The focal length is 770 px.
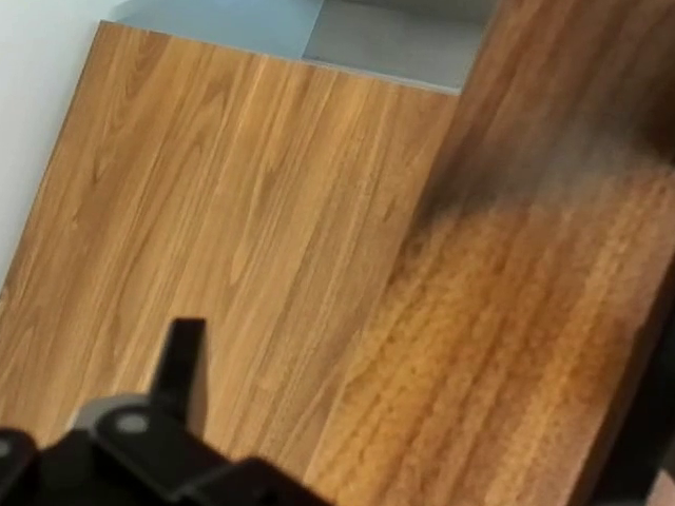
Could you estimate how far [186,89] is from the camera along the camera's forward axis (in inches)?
29.46

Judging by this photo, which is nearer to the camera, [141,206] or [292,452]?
[292,452]

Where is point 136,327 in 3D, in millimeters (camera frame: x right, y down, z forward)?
(-191, 71, 719)

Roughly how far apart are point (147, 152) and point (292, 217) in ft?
0.704

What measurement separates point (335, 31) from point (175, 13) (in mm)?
265

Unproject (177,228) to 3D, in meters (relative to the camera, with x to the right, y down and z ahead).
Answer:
(-0.150, -0.023, 0.715)

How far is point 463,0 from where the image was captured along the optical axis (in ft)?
2.970

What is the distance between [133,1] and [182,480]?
35.14 inches

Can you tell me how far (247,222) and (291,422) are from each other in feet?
0.580

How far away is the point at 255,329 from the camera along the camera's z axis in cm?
63.4

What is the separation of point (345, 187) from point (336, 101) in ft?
0.248

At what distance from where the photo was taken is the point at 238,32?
3.354ft

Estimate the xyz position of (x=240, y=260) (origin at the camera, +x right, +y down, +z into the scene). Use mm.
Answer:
(-84, 7, 659)

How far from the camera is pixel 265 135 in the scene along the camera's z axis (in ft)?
2.212

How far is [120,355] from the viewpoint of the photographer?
0.722m

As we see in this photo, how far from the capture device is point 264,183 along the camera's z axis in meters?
0.662

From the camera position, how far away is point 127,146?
0.786 m

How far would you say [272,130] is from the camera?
671 mm

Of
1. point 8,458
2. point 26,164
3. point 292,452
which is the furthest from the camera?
point 26,164

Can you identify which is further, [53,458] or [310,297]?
[310,297]

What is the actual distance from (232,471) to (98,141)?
77.7cm

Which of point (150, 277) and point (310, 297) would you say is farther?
point (150, 277)

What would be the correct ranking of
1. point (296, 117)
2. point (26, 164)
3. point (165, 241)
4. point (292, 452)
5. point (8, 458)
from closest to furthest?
point (8, 458)
point (292, 452)
point (296, 117)
point (165, 241)
point (26, 164)
